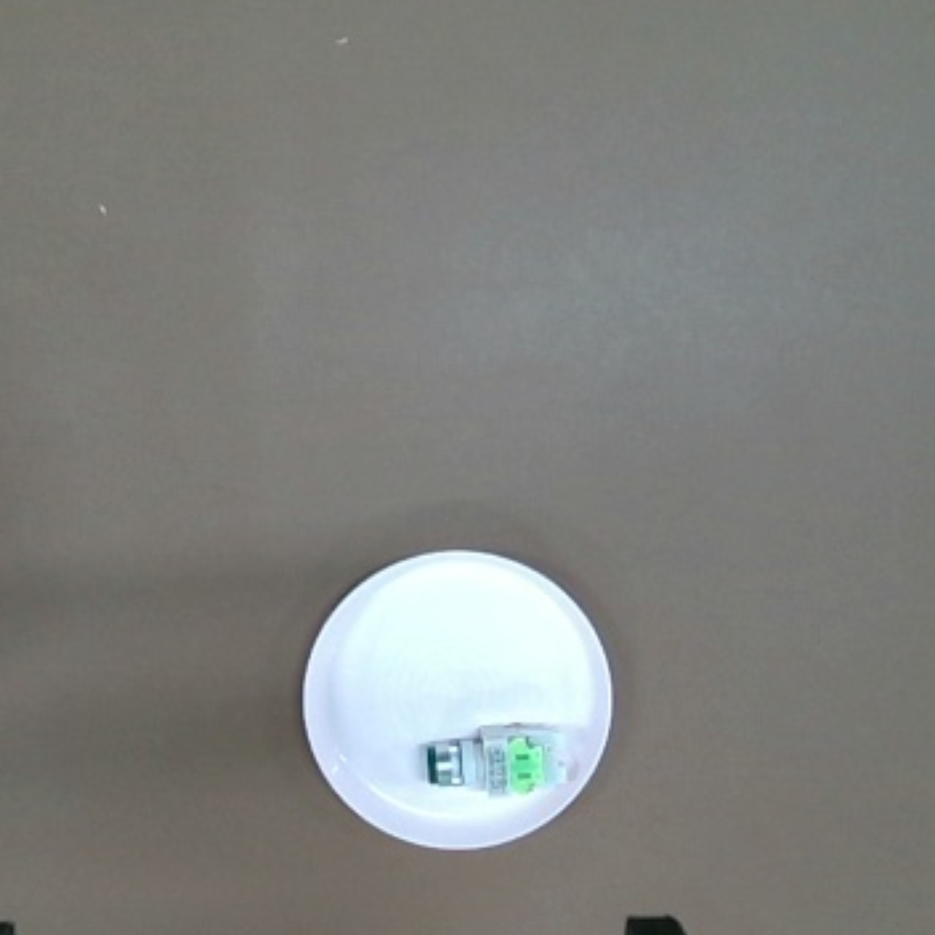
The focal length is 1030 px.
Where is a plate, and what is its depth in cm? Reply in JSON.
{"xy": [452, 641], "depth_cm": 62.0}
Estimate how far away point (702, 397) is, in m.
0.600
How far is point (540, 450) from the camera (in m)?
0.608
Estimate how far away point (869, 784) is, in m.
0.632
